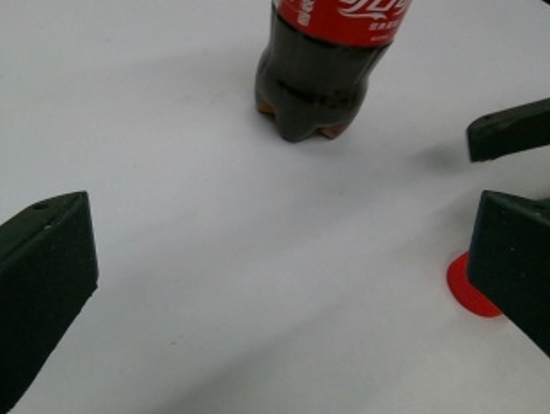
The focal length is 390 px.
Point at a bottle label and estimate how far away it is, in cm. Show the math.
Pixel: (350, 16)
Opposite edges: (282, 16), (401, 16)
Size in pixels = 401 − 282 = 119 px
Real size ≈ 5.1 cm
Depth = focal length × real size / size in pixels = 390 × 5.1 / 119 = 16.7 cm
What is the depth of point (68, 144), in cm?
19.2
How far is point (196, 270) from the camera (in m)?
0.165
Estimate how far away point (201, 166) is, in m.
0.200
